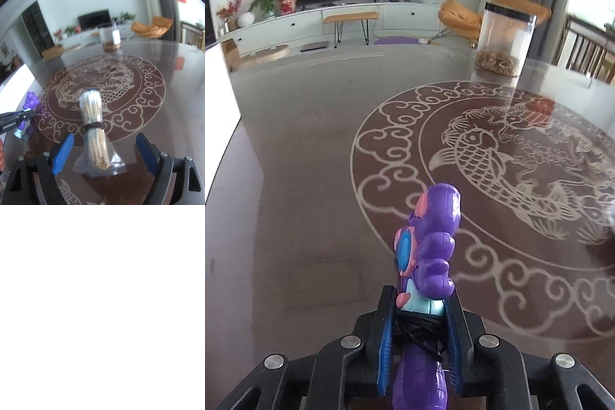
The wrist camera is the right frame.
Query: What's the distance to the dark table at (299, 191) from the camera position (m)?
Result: 0.16 m or so.
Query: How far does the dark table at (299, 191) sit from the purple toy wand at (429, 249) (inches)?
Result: Just about 4 in.
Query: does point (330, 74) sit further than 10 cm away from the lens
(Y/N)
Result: Y
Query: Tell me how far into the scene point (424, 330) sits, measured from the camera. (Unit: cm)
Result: Approximately 9 cm.
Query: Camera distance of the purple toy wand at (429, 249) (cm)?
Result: The purple toy wand at (429, 249) sits about 9 cm away.
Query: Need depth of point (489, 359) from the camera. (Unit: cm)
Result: Its depth is about 6 cm.
